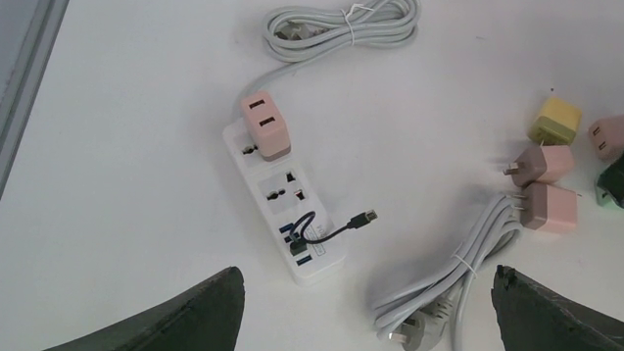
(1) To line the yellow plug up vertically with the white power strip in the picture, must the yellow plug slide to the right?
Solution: No
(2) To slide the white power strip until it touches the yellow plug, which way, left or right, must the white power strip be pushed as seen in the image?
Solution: Right
